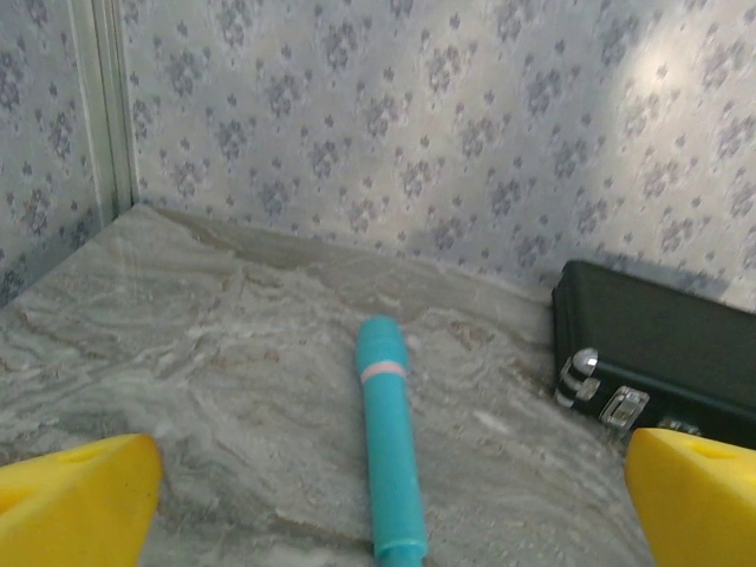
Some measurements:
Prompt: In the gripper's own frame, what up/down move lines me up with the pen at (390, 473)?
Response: 172 mm down

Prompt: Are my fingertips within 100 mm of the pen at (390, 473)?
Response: no

